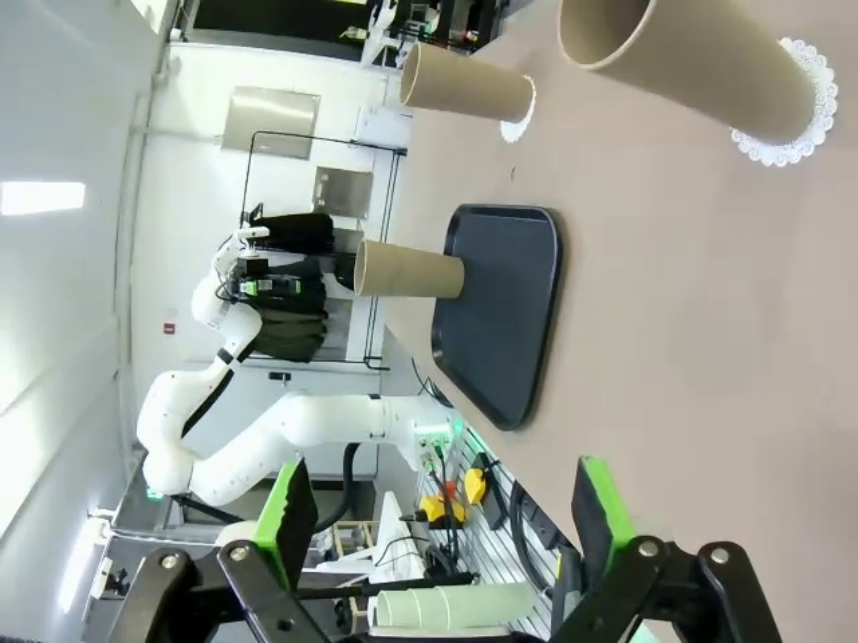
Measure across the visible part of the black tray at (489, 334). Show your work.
True span ≈ 26.5 cm
Edge pixels: (478, 408), (510, 207)
Span in pixels = sqrt((510 - 478)^2 + (408 - 207)^2) = 204 px
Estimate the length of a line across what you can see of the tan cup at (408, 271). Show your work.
True span ≈ 7.2 cm
Edge pixels: (408, 297), (409, 248)
Span in pixels = sqrt((409 - 408)^2 + (297 - 248)^2) = 49 px
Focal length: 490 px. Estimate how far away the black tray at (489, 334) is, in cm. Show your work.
Distance = focal length * true span / span in pixels = 490 * 26.5 / 204 = 63.7 cm
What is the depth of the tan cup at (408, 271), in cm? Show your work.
Distance = focal length * true span / span in pixels = 490 * 7.2 / 49 = 72.0 cm
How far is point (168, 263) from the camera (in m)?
3.915
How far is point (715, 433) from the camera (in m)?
0.294
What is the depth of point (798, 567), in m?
0.208
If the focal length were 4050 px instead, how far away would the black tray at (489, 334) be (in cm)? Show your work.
Distance = focal length * true span / span in pixels = 4050 * 26.5 / 204 = 526.1 cm
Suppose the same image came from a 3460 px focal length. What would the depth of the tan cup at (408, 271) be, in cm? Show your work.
Distance = focal length * true span / span in pixels = 3460 * 7.2 / 49 = 508.4 cm
